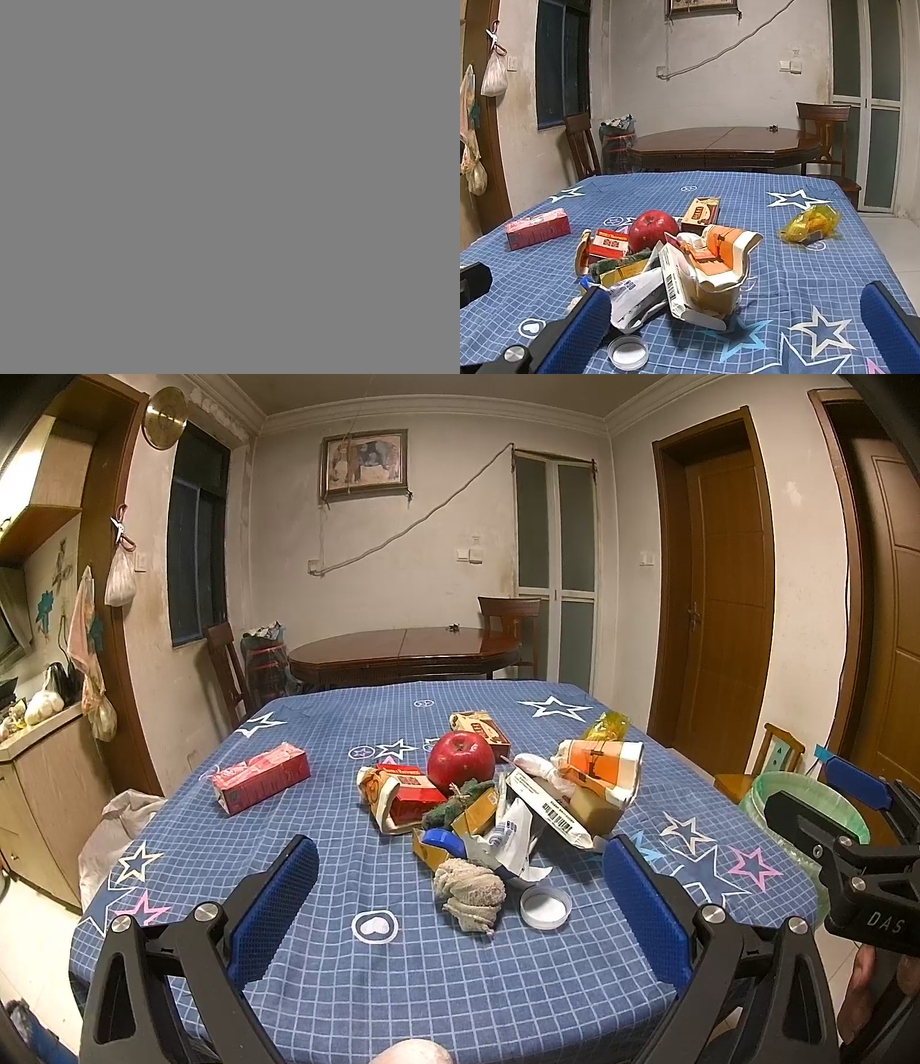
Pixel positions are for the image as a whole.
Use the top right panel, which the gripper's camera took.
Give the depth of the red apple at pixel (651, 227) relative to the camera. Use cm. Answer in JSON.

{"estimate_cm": 41.7}

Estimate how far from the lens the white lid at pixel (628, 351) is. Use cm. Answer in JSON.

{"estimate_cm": 26.0}

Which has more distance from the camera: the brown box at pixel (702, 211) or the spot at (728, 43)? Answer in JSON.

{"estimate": "spot at (728, 43)"}

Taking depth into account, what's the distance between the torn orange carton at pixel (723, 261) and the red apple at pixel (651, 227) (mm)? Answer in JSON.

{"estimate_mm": 143}

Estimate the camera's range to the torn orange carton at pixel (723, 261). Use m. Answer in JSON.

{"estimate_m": 0.308}

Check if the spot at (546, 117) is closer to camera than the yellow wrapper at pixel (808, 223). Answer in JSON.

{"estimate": false}

